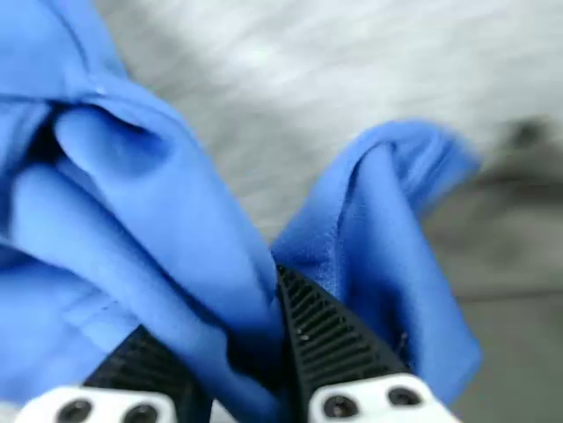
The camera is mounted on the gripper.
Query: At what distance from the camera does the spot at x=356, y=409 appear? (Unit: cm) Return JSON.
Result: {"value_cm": 7.1}
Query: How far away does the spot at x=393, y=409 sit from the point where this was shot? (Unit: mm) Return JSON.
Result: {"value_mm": 70}
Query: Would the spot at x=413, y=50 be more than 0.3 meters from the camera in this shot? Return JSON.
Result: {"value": false}
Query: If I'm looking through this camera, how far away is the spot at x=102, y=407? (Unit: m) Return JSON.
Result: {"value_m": 0.070}
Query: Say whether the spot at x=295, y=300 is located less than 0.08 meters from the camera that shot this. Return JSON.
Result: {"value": false}
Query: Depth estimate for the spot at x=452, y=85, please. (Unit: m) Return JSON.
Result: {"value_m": 0.139}
